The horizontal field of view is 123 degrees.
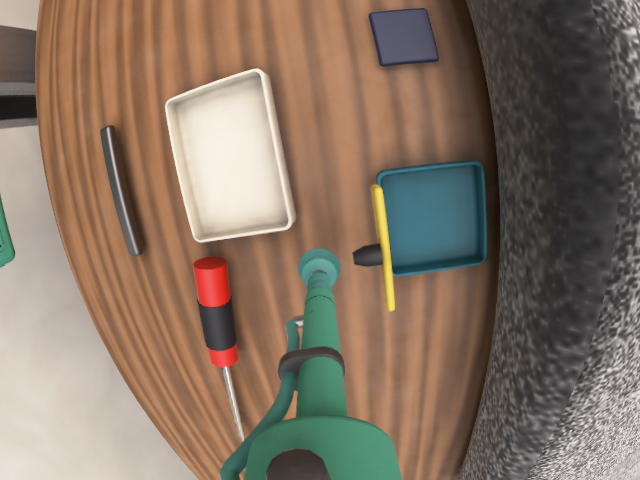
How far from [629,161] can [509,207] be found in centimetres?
10.3

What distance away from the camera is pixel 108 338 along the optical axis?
0.371 metres

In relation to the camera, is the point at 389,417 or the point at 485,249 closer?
the point at 485,249

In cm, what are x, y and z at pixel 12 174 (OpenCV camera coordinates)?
(-142.3, -30.3, 82.0)

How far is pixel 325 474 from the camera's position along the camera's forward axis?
42mm

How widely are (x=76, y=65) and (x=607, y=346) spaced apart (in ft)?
1.916

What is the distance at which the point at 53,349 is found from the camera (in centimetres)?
95.6

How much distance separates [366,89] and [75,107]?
1.163ft

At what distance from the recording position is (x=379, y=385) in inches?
12.56

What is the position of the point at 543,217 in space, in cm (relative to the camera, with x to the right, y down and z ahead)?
(13.2, -1.3, 14.1)

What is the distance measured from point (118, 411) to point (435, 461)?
174.3 centimetres

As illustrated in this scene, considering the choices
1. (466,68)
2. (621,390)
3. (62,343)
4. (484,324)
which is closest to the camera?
(621,390)

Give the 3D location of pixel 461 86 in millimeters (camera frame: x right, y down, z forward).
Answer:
(122, -132, 212)

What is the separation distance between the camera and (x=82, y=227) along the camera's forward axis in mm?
312

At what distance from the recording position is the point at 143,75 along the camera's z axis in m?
0.242

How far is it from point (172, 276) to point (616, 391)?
43.8 cm

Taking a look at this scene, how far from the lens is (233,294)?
30.4 cm

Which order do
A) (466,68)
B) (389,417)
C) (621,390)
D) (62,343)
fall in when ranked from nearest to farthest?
(621,390), (466,68), (389,417), (62,343)

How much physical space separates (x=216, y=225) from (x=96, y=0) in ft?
1.156

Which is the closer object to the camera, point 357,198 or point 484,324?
point 357,198

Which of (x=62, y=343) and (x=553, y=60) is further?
(x=62, y=343)

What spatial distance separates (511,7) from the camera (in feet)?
0.352

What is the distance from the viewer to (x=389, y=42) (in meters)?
0.203
